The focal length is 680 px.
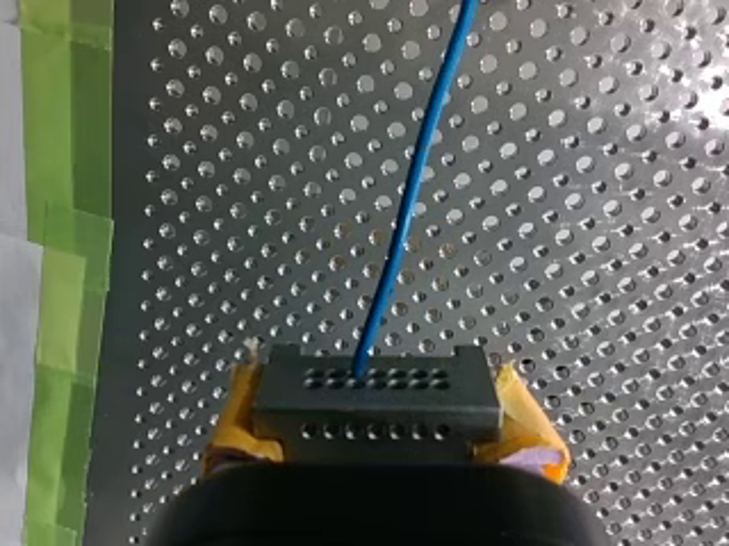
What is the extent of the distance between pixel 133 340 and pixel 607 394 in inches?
11.40

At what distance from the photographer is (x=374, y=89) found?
35.9 centimetres

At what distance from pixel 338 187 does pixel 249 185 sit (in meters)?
0.050

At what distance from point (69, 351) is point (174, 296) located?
0.082 metres

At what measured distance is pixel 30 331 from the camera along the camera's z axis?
43.1 centimetres

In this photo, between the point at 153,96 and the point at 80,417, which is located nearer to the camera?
the point at 153,96

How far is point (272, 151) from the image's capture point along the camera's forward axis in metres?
0.376

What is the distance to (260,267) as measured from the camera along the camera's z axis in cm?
39.9

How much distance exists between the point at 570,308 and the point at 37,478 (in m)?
0.370

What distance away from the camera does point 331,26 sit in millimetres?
351

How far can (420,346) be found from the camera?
40.6 cm

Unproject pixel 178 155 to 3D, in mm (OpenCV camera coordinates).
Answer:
(-102, -65, 382)

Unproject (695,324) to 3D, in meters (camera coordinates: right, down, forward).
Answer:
(0.185, 0.029, 0.383)

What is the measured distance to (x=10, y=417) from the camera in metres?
0.457

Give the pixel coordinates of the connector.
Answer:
[377,394]

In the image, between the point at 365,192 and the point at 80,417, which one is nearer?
the point at 365,192

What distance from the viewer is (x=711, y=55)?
0.337 m

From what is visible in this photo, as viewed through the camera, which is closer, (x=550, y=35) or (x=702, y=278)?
(x=550, y=35)
